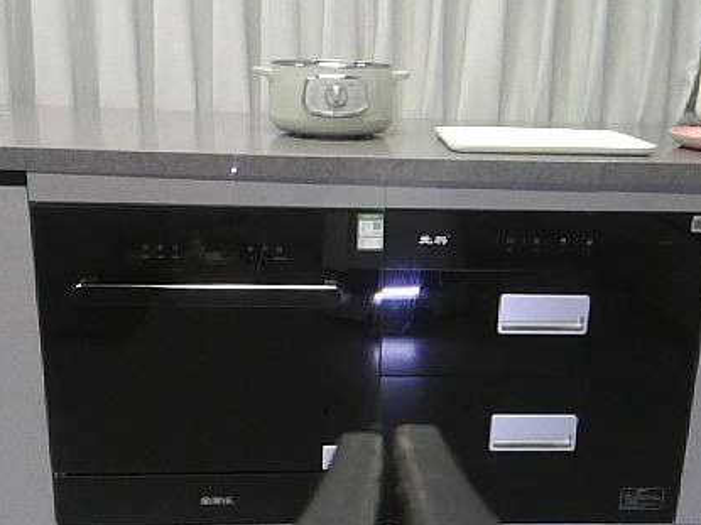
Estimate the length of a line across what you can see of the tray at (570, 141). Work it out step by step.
True size ≈ 39.1 cm
Endpoints: (438, 139), (650, 143)
Size in the image = √((650 - 438)² + (143 - 139)²) = 212 px
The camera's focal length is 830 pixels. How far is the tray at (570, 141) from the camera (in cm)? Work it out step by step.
Depth = focal length · true size / size in the image = 830 · 39.1 / 212 = 153.1 cm
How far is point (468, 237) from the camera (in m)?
1.442
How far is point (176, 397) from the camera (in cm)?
148.6
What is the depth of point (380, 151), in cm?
146.3
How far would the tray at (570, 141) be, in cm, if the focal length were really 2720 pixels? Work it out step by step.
Depth = focal length · true size / size in the image = 2720 · 39.1 / 212 = 501.7 cm
